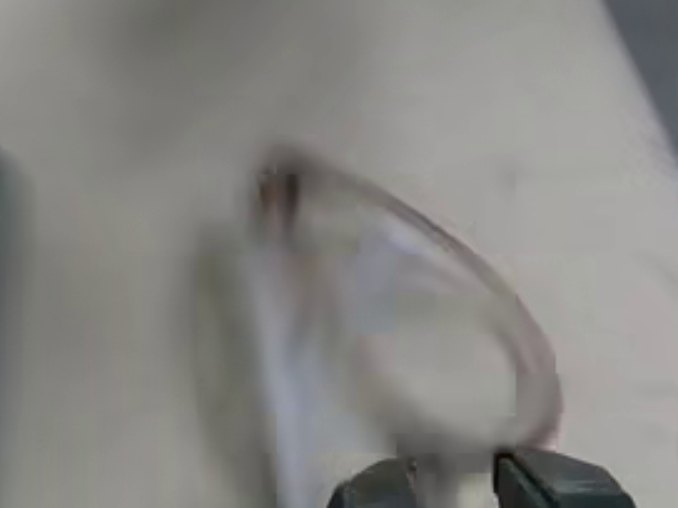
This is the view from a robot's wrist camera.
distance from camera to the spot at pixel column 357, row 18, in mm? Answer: The camera is 199 mm from the spot at pixel column 357, row 18.
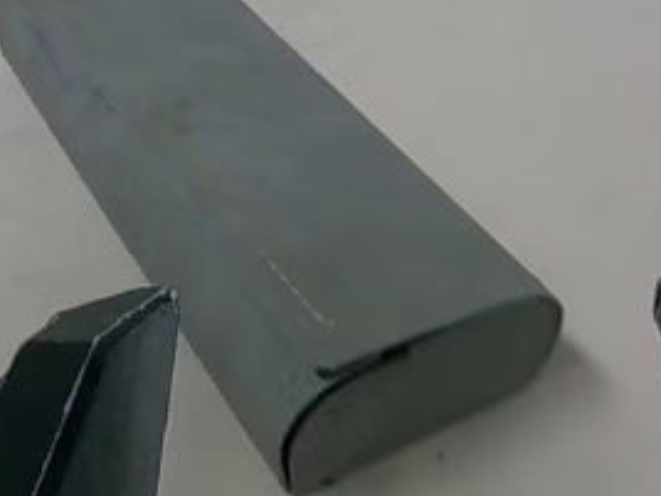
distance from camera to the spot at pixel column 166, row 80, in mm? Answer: The camera is 197 mm from the spot at pixel column 166, row 80.
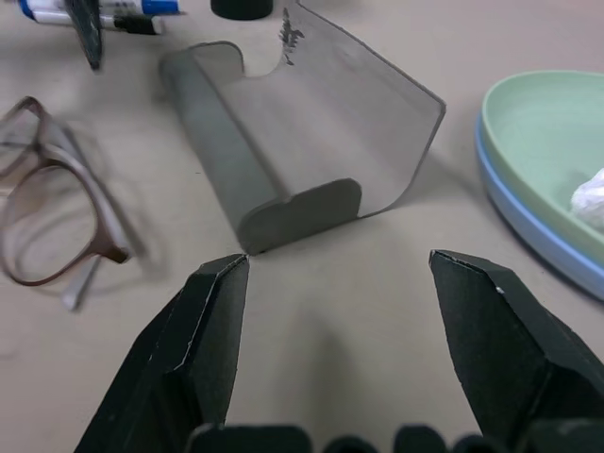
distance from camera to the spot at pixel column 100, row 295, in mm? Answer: The camera is 138 mm from the spot at pixel column 100, row 295.
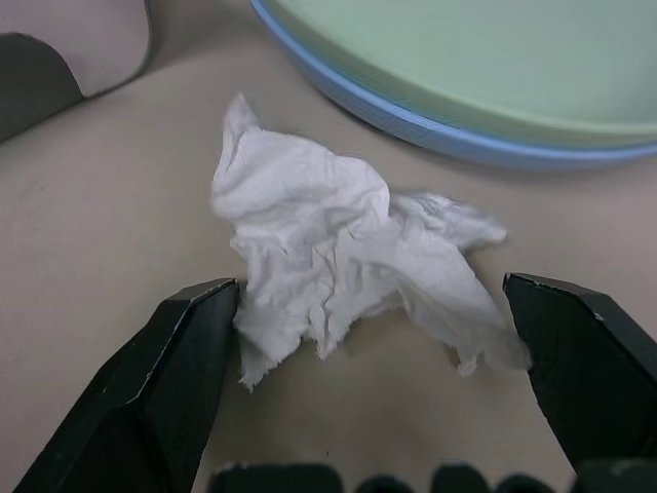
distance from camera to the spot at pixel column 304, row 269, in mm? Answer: The camera is 94 mm from the spot at pixel column 304, row 269.
